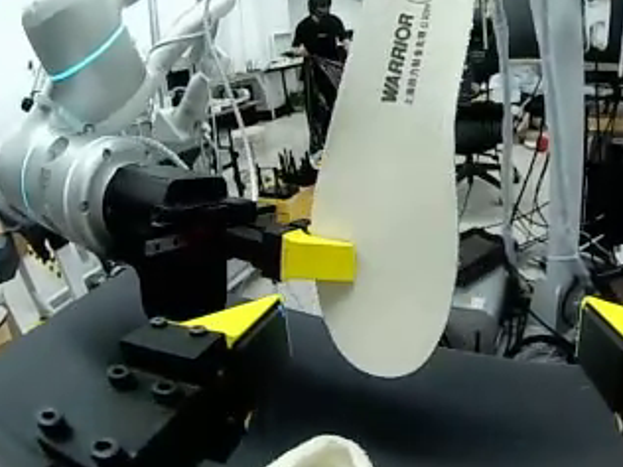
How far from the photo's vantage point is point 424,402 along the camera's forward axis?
0.312m

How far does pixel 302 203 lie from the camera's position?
233.3 cm

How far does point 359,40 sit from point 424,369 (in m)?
0.272

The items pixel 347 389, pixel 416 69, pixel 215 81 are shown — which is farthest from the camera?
pixel 215 81

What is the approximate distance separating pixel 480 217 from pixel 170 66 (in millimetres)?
1757

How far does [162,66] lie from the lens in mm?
1282

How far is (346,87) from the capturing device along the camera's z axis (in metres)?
0.225

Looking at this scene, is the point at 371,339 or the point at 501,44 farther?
the point at 501,44

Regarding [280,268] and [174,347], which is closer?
[174,347]

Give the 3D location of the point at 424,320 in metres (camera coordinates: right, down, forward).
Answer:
(0.058, 0.047, 0.213)

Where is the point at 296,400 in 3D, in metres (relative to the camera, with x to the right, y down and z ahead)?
(-0.021, 0.145, 0.345)

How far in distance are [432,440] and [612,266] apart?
0.992 meters

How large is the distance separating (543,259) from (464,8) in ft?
4.022

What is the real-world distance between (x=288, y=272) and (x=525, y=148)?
3.022 metres

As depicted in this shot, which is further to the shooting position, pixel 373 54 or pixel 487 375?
pixel 487 375

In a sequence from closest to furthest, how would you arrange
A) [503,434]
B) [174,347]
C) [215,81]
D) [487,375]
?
[174,347] < [503,434] < [487,375] < [215,81]

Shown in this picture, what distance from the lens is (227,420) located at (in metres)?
0.084

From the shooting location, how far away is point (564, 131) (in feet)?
2.613

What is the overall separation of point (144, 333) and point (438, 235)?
159 mm

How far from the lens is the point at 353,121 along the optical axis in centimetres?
22.3

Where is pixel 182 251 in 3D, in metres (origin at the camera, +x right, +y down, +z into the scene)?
(-0.077, 0.013, 0.241)

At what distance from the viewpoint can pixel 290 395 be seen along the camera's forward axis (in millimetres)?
351

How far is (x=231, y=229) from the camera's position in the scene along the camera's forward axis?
25.1 centimetres
